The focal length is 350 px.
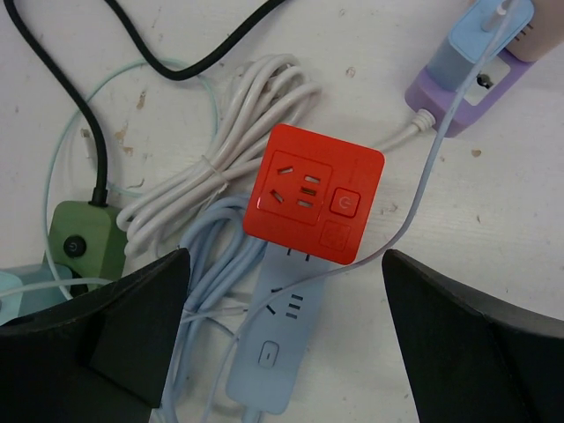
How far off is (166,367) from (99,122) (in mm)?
225

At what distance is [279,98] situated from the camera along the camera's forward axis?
0.24 metres

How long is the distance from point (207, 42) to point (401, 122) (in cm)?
16.0

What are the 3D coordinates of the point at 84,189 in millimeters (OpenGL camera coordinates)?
(-163, 22, -273)

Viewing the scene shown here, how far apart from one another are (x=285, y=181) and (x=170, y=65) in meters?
0.17

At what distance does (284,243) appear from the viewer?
17.2 cm

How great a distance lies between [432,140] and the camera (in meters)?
0.25

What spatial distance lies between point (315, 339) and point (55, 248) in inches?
7.79

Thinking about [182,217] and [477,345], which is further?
[182,217]

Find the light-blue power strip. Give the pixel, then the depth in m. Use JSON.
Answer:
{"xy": [273, 352], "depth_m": 0.228}

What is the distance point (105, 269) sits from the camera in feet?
0.81

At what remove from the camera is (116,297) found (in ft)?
0.30

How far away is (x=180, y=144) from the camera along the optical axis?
26.7cm

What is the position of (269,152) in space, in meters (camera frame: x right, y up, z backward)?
(-0.010, 0.033, -0.175)

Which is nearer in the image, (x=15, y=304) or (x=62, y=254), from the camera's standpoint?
(x=15, y=304)

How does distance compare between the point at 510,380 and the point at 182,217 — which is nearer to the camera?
the point at 510,380

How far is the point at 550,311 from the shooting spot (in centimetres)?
24.1

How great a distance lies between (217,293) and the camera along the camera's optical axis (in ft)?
0.80
